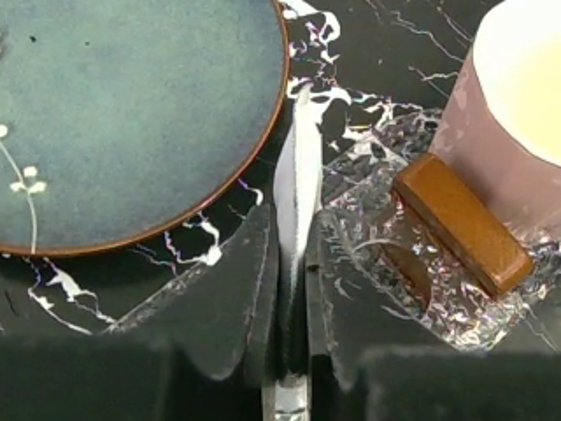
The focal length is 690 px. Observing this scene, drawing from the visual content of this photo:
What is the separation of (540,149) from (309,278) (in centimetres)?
14.9

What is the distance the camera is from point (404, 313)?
0.09 meters

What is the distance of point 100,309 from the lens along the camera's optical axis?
1.055 ft

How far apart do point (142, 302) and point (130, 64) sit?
0.13 metres

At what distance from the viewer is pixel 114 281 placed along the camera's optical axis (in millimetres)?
327

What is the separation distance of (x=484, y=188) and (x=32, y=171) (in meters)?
0.21

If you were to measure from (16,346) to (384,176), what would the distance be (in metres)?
0.24

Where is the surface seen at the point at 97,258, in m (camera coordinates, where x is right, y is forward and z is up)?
(-0.087, 0.330, -0.022)

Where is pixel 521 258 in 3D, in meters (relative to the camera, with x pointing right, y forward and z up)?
(0.089, 0.251, -0.017)

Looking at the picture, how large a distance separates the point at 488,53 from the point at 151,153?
6.80 inches

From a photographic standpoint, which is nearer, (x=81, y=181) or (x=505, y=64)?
(x=505, y=64)

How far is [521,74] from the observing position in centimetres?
24.0

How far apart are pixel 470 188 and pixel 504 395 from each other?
24.1 cm

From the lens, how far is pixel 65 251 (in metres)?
0.30

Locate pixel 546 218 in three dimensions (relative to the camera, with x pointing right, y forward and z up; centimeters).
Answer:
(10.3, 26.2, -0.3)

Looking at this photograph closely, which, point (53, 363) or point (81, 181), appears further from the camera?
point (81, 181)

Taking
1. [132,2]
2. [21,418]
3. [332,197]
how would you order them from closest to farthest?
[21,418] → [332,197] → [132,2]

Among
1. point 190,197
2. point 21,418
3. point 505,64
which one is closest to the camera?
point 21,418

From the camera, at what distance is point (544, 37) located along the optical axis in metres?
0.25

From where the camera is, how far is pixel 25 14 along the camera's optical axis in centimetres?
36.9

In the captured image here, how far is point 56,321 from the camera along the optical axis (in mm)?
319

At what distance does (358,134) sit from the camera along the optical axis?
360 mm
